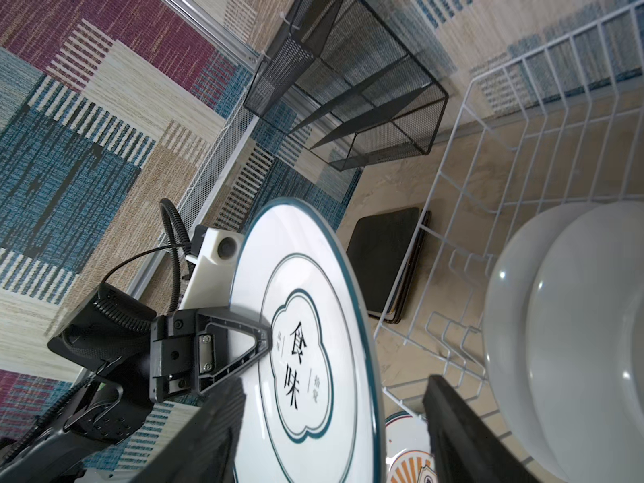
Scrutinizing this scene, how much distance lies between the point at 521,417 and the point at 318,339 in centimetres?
14.2

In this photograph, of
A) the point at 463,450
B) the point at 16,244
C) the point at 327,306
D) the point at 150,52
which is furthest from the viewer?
the point at 150,52

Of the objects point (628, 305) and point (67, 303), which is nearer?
point (628, 305)

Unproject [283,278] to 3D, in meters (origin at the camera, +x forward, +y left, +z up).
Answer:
(0.195, 0.027, -0.024)

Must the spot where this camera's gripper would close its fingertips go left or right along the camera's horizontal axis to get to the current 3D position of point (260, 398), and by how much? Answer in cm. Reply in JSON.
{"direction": "left", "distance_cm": 5.1}

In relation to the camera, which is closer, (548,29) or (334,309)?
(334,309)

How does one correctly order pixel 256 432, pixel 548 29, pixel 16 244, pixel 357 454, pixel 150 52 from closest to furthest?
pixel 357 454
pixel 256 432
pixel 548 29
pixel 16 244
pixel 150 52

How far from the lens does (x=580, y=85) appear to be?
38.7 centimetres

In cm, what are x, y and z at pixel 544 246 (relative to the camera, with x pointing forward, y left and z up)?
(18.2, -15.5, -0.3)

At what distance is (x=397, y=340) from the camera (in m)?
0.470

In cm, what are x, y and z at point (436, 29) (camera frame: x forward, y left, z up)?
(43.7, -19.0, 33.0)

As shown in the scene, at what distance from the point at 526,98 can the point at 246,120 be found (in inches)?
24.21

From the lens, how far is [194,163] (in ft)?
2.322

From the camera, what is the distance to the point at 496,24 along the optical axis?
386mm

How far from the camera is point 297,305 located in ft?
0.583

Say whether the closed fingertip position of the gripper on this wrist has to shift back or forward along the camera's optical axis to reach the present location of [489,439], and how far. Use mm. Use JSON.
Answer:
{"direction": "back", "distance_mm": 31}

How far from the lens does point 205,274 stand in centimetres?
27.0

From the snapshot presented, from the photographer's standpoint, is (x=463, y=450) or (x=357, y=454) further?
(x=357, y=454)

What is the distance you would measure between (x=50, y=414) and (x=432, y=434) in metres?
0.436

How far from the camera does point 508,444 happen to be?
0.289m

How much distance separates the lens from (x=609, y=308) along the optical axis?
159mm

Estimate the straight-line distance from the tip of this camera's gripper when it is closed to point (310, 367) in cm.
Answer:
6.7

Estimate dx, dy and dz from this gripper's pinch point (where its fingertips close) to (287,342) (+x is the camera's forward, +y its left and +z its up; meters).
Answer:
(0.091, 0.026, -0.015)

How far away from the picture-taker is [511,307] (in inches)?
7.03

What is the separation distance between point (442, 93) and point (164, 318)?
554mm

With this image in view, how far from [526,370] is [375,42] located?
558mm

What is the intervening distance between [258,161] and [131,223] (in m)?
0.339
